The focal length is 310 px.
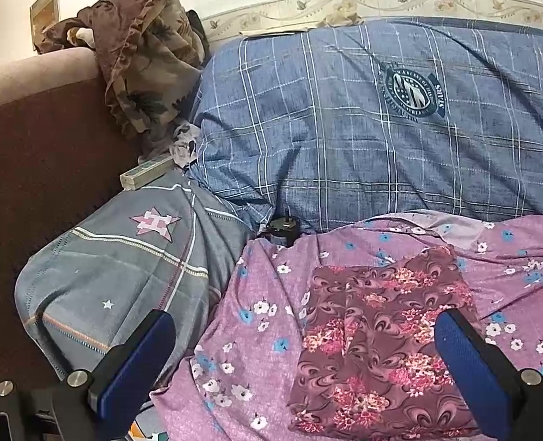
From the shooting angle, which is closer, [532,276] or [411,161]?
[532,276]

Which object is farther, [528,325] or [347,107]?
[347,107]

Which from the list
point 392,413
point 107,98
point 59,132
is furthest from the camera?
point 107,98

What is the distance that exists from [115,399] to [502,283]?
1.670ft

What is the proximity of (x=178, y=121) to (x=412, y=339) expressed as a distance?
0.751 m

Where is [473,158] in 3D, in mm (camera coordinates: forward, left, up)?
(509, -399, 126)

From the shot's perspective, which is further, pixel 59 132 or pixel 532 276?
pixel 59 132

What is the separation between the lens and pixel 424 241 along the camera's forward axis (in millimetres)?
520

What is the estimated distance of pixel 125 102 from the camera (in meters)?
0.621

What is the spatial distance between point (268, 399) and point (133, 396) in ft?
0.970

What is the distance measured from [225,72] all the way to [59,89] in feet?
1.278

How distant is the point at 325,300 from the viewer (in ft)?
1.392

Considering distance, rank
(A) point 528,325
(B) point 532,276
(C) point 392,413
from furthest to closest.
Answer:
(B) point 532,276, (A) point 528,325, (C) point 392,413

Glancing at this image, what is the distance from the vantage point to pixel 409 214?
565mm

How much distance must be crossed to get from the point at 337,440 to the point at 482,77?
68.2cm

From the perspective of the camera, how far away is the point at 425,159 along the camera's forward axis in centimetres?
54.8

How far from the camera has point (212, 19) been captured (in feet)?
2.774

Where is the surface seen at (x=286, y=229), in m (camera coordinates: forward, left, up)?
(0.639, -0.030, -0.019)

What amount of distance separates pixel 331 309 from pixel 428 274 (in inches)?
6.20

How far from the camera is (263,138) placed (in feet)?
2.179

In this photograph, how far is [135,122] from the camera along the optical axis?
672 millimetres

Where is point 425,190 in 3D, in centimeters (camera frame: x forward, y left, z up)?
(55.6, -30.3, 6.0)

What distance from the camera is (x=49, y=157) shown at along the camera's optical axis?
481 millimetres
